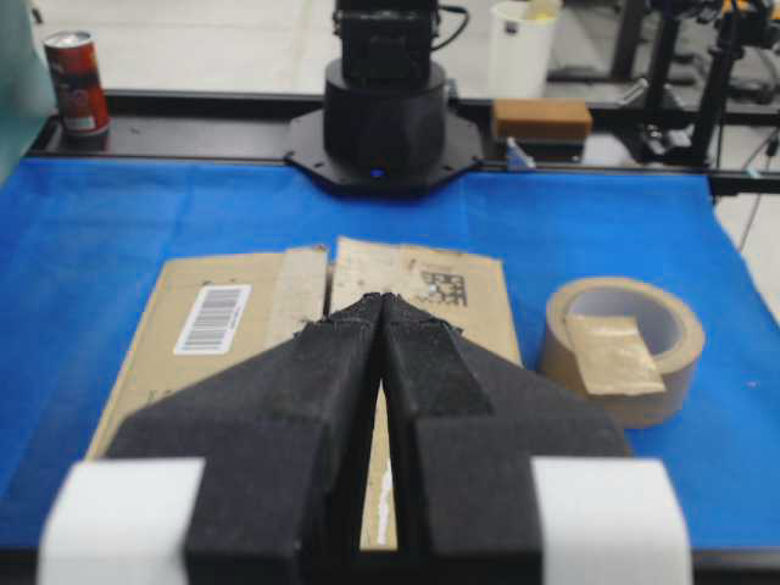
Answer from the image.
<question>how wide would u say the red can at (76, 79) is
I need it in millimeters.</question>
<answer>49 millimeters</answer>
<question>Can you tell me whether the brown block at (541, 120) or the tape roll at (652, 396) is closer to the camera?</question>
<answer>the tape roll</answer>
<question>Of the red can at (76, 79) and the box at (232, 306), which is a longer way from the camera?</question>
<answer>the red can</answer>
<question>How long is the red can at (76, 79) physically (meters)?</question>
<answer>0.120 meters</answer>
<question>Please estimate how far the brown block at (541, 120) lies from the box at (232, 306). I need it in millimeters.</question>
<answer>597 millimeters</answer>
